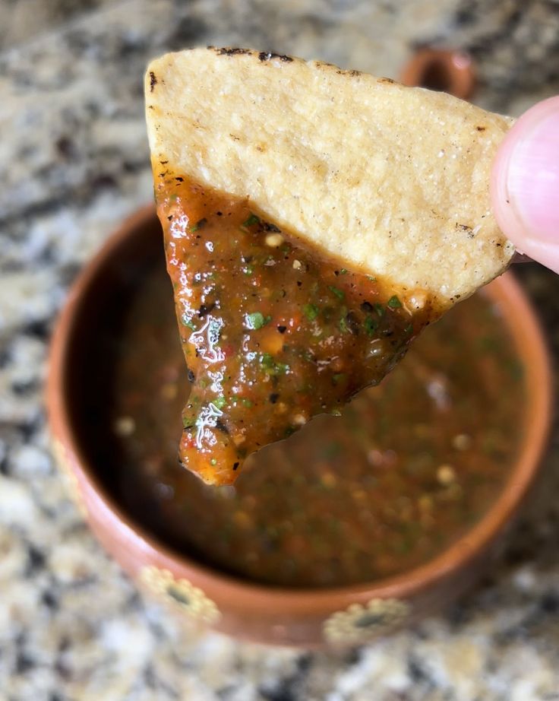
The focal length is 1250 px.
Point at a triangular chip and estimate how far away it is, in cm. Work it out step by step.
Pixel: (307, 233)
Edge pixels: (228, 480), (358, 72)
Span in the image = sqrt((358 - 228)^2 + (480 - 72)^2) = 428 px
Real span ≈ 7.0 cm
Distance from the camera = focal length * real span / span in the image = 1250 * 7.0 / 428 = 20.4 cm
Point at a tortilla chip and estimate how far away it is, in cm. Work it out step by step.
Pixel: (337, 160)
Edge pixels: (146, 77), (510, 245)
Span in the image = sqrt((510 - 146)^2 + (245 - 77)^2) = 401 px
Real span ≈ 6.6 cm
Distance from the camera = focal length * real span / span in the image = 1250 * 6.6 / 401 = 20.6 cm
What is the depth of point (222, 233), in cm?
20.1
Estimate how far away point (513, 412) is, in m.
0.28
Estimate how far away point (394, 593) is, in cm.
24.7
